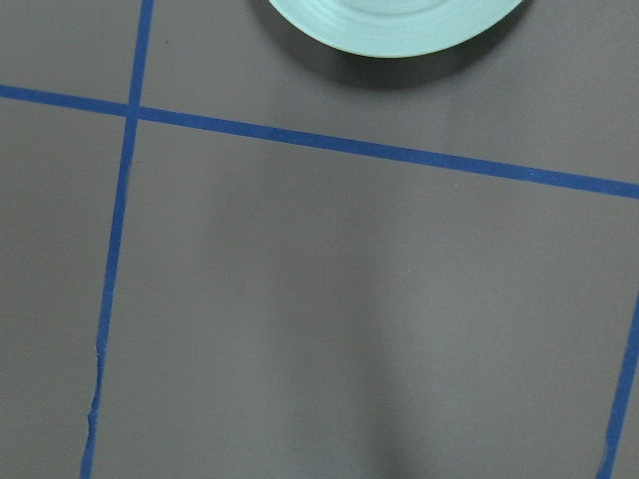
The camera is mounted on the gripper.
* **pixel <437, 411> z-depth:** 36.2 cm
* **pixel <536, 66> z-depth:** 33.3 cm
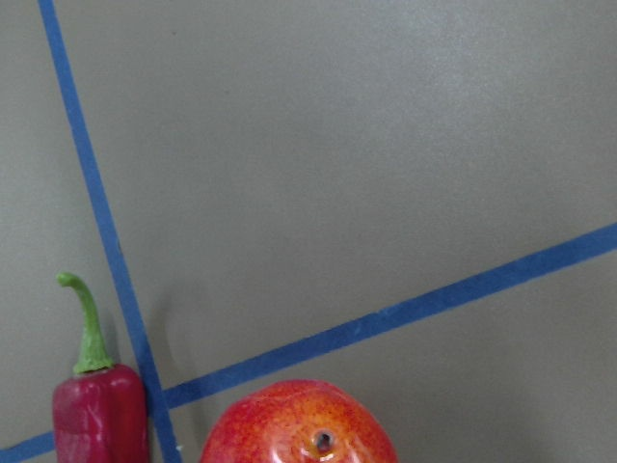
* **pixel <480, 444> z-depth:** 18.5 cm
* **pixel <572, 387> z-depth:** 17.9 cm
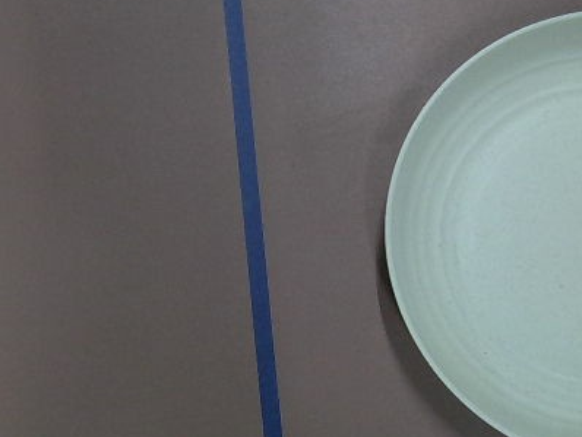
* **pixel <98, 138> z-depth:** 39.1 cm
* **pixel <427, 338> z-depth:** 34.9 cm
